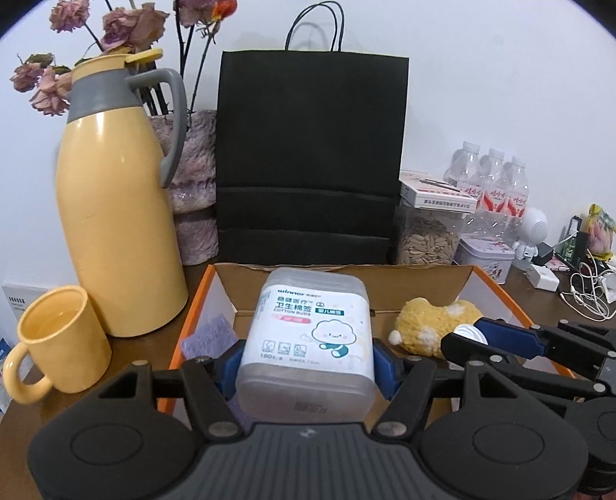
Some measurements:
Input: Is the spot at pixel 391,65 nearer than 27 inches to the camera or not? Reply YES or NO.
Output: YES
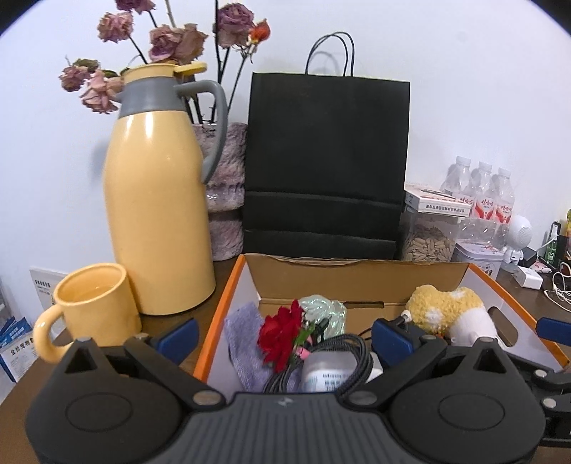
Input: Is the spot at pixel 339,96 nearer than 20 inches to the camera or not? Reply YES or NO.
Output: YES
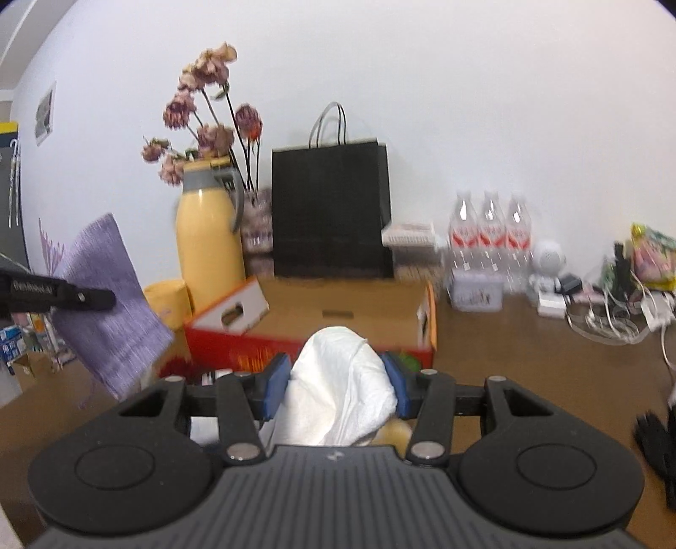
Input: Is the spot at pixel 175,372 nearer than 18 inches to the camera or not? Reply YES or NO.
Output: YES
